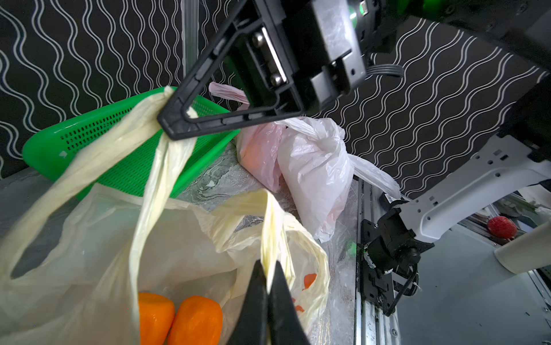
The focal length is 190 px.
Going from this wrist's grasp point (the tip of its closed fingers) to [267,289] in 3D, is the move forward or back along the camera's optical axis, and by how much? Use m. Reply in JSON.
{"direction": "back", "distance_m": 0.021}

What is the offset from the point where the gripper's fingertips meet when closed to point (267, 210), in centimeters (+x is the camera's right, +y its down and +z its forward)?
(-0.2, -2.7, 0.7)

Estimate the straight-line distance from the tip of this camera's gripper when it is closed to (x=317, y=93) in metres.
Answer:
0.09

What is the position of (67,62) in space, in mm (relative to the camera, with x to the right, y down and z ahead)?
(-443, -204, 417)

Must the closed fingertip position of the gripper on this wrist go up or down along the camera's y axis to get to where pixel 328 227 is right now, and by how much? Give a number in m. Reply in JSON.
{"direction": "down", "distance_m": 0.095}

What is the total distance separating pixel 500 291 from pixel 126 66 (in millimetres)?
1163

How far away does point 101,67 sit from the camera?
0.48 m

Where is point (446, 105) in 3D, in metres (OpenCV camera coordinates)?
(0.466, -0.142, 0.511)

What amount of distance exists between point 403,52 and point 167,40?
0.69 m

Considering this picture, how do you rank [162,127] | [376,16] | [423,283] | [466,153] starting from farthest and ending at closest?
[466,153]
[423,283]
[376,16]
[162,127]

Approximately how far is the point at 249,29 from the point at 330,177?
1.110ft

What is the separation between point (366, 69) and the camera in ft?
0.34

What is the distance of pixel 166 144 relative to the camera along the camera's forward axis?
105 mm

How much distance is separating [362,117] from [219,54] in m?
0.61

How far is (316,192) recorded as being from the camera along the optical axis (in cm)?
40.6

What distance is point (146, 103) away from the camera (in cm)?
10.4

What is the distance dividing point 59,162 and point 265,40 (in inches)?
19.26

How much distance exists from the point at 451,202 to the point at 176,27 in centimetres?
83.2

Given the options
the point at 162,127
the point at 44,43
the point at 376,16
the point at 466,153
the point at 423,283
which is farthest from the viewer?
the point at 466,153

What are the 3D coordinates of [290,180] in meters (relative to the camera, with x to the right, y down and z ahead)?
(0.045, 0.037, 0.450)

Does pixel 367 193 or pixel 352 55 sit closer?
pixel 352 55

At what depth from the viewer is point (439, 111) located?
524 millimetres

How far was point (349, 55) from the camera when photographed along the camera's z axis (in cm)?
9.8

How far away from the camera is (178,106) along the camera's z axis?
9.5 centimetres

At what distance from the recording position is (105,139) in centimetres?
10.4

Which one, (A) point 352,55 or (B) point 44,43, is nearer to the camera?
(A) point 352,55

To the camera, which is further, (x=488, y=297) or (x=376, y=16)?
(x=488, y=297)
